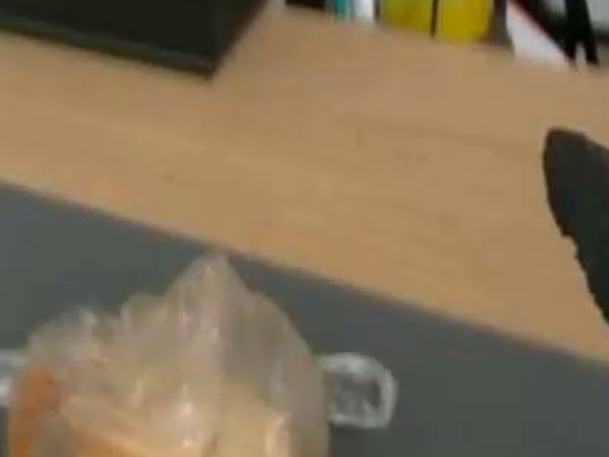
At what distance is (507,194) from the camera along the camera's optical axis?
0.383m

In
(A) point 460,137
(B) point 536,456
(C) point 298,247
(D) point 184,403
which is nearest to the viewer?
(D) point 184,403

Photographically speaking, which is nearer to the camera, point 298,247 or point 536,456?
point 536,456

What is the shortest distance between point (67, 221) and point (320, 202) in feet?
0.409

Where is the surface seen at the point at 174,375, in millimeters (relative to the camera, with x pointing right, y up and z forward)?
(-35, -29, 188)

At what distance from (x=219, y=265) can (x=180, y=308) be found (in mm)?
16

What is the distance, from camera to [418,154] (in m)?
0.404

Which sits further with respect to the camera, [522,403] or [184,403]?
[522,403]

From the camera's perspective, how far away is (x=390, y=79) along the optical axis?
465 mm

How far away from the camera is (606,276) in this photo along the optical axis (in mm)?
115

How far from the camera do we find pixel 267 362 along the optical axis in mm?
205

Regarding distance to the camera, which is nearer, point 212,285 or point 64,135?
point 212,285

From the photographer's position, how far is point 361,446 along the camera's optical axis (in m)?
0.263

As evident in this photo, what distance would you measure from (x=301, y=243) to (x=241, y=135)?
8.4 cm

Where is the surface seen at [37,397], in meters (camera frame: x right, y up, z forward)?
(-0.074, -0.035, 0.192)

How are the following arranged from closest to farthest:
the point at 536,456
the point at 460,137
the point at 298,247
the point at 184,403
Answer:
the point at 184,403, the point at 536,456, the point at 298,247, the point at 460,137

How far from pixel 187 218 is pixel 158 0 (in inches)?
5.87

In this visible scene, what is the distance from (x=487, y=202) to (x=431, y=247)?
47mm

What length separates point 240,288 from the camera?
20.9 cm

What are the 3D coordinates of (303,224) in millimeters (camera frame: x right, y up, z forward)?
(-2, 2, 349)

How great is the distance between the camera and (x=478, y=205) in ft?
1.228

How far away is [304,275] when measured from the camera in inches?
12.67

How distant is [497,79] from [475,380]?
0.227m
